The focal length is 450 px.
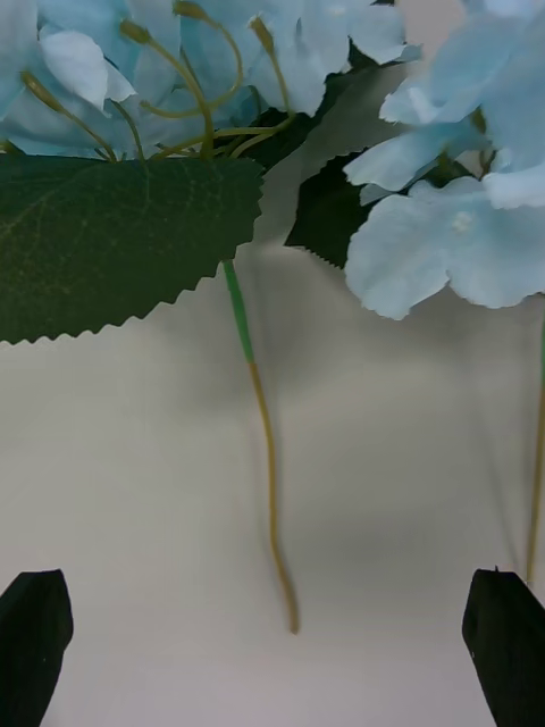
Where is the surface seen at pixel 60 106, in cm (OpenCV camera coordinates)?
(-5.7, -7.1, 12.0)

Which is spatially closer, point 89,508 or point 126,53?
point 126,53

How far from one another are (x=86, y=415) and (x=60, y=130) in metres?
0.137

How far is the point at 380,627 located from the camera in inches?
9.58

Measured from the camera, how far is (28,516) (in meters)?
0.231

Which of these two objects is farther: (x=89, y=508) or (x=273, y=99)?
(x=89, y=508)

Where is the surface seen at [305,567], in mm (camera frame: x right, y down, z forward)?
(19, 109, 237)

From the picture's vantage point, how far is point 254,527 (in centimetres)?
23.3

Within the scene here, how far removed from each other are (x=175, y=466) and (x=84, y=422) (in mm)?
51

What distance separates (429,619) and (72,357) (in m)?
0.235

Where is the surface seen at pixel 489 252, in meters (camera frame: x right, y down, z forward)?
(0.058, -0.029, 0.117)

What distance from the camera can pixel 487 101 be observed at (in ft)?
0.388

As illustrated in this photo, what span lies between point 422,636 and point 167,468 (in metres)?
0.169

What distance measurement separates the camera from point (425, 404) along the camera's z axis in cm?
22.1

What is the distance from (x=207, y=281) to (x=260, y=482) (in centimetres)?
10.4

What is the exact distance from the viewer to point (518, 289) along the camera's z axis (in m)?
0.111

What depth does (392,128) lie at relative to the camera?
19.9 centimetres

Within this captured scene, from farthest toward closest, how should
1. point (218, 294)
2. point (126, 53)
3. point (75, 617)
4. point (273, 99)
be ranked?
point (75, 617), point (218, 294), point (273, 99), point (126, 53)

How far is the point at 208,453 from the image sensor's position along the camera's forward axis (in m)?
0.225

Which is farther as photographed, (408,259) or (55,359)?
(55,359)

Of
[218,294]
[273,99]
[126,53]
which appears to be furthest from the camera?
[218,294]

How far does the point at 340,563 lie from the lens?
0.236 meters

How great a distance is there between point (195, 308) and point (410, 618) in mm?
203
